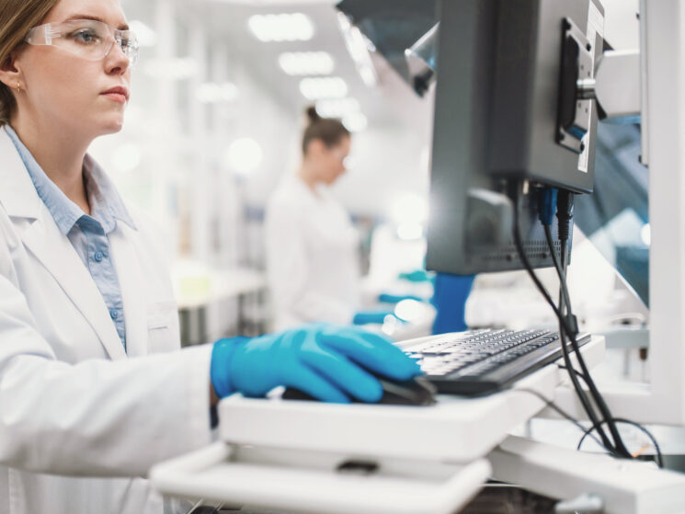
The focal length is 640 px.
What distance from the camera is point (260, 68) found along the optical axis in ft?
29.1

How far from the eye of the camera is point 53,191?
3.32 ft

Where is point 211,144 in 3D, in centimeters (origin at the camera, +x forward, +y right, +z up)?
(743, -155, 131)

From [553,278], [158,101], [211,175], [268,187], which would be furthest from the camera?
[268,187]

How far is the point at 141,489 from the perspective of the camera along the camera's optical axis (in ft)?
3.23

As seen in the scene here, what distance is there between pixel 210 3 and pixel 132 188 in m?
2.00

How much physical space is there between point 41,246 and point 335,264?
2.40m

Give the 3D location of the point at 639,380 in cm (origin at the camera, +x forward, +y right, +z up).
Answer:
(175, 81, -34)

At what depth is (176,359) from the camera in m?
0.63

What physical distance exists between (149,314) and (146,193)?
4.96 m

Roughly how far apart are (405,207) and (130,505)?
4.88m

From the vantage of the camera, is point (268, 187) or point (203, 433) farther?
point (268, 187)

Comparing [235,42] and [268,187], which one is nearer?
[235,42]

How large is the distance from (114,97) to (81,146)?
0.11 metres

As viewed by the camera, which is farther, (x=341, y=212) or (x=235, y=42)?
(x=235, y=42)

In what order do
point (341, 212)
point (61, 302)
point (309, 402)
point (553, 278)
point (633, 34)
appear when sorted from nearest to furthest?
point (309, 402) → point (61, 302) → point (633, 34) → point (553, 278) → point (341, 212)

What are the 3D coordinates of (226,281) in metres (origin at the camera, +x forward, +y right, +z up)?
(6.47, -1.19, -0.26)

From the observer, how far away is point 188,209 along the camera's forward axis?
22.8ft

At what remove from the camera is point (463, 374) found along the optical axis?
0.59 metres

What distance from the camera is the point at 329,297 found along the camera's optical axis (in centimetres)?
326

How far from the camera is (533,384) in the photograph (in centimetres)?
62

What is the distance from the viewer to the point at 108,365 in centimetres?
63

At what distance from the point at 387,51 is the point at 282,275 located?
1.47 m
